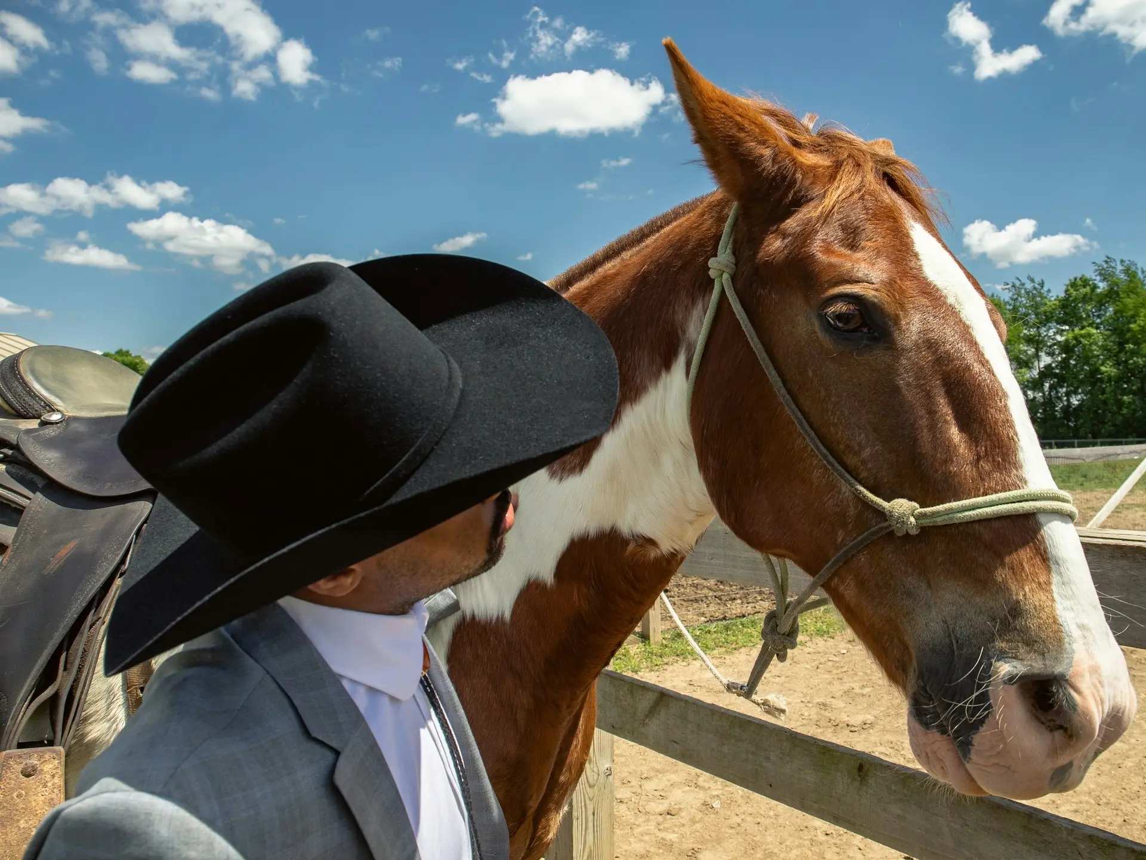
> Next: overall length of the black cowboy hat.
33.5 cm
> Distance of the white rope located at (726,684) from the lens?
114.2 cm
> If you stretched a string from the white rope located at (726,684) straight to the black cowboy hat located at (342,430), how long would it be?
77.2 cm
